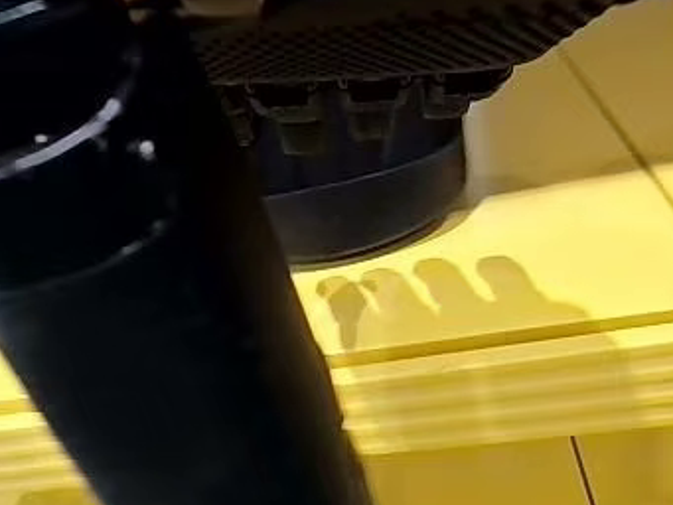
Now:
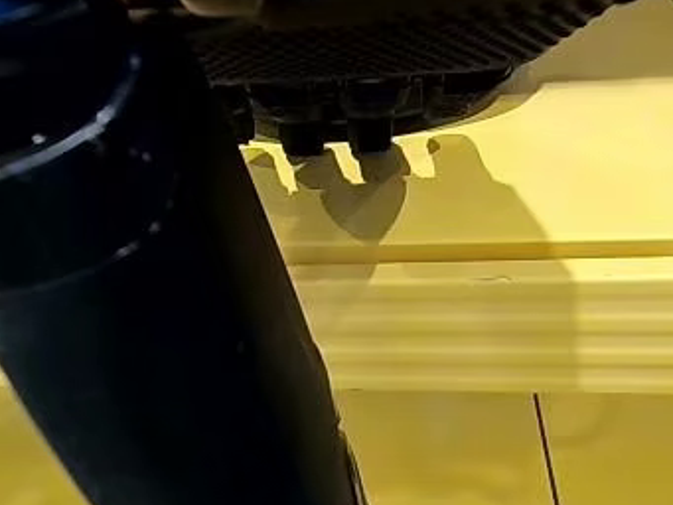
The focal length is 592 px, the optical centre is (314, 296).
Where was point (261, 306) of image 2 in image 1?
on the gripper
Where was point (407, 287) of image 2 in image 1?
[384, 383]
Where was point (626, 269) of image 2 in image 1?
[536, 352]
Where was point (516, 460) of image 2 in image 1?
[556, 488]
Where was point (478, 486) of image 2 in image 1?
out of view
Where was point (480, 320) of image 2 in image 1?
[441, 399]
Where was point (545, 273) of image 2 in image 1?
[480, 361]
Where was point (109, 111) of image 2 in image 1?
on the gripper
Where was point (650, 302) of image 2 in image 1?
[558, 374]
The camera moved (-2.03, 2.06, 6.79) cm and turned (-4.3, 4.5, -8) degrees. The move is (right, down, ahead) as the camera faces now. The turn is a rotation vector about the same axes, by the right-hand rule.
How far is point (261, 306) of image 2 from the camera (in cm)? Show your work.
Same point in image 1: it moves with the camera, so can't triangulate
Estimated depth ≈ 6.9 cm
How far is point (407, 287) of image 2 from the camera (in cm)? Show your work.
Same point in image 1: (384, 383)
Lens distortion: small
Corrected for the turn = (384, 383) rotated by (4.3, -4.5, 8) degrees = (327, 343)
Shift in x = 327 - 407 = -80 px
Pixels from centre = 327 - 314 = 13 px
Depth = (focal length × move right - pixels from centre × move ahead) / shift = (592 × (-2.03) - 13 × 6.79) / (-80) = (-1201.76 - 88.27) / (-80) = -1290.03 / (-80) = 16.1 cm
